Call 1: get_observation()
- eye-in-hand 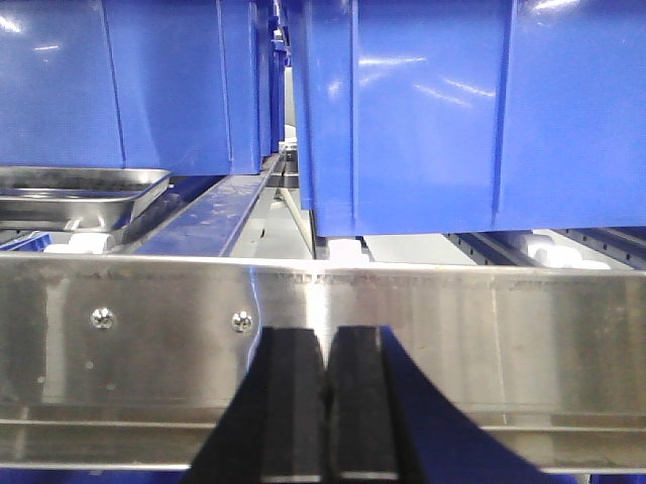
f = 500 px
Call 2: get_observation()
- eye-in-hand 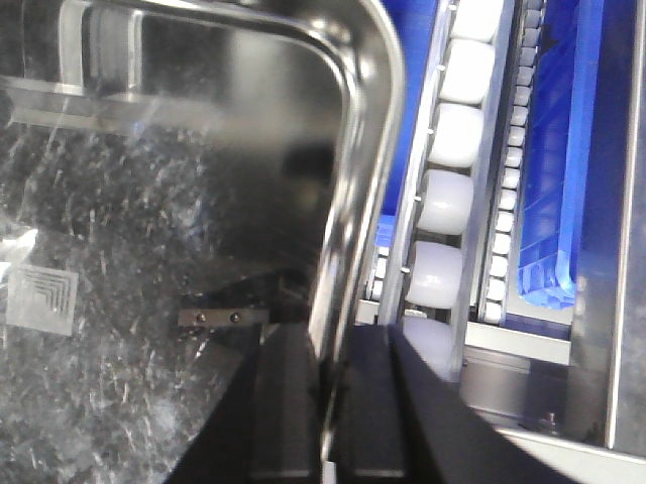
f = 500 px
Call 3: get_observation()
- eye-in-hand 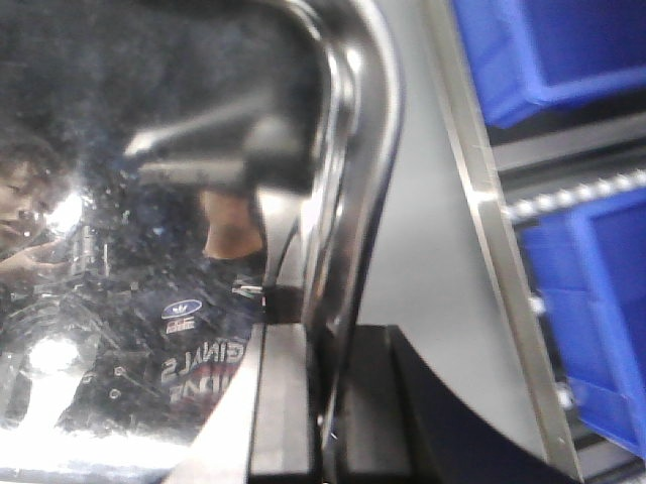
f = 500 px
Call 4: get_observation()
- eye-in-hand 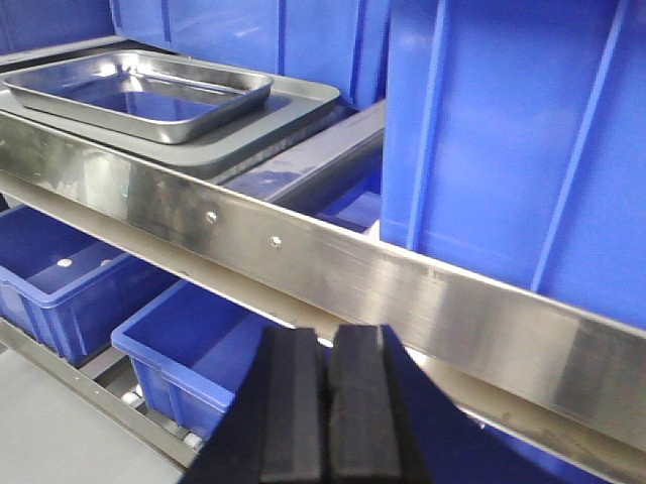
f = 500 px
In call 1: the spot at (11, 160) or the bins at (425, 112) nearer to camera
The bins at (425, 112)
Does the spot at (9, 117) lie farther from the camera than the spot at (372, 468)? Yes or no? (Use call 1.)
Yes
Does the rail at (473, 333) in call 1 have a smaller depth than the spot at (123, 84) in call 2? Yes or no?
No
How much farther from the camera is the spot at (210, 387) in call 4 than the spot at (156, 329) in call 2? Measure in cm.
54.5 centimetres
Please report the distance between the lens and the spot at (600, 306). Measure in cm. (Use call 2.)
~23.0 centimetres
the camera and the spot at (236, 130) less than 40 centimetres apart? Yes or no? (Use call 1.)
No
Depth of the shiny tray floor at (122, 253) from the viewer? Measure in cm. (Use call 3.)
~15.6 centimetres
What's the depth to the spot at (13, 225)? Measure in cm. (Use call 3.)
~15.4 centimetres
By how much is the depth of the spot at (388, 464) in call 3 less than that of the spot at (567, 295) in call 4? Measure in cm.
18.1 centimetres
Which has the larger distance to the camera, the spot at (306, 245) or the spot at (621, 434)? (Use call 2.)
The spot at (621, 434)
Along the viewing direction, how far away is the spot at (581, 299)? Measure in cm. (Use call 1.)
~22.6 centimetres
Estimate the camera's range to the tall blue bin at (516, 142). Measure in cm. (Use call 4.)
~24.4 centimetres
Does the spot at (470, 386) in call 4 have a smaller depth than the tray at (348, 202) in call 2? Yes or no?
No
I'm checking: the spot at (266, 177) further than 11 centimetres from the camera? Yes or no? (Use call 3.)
Yes
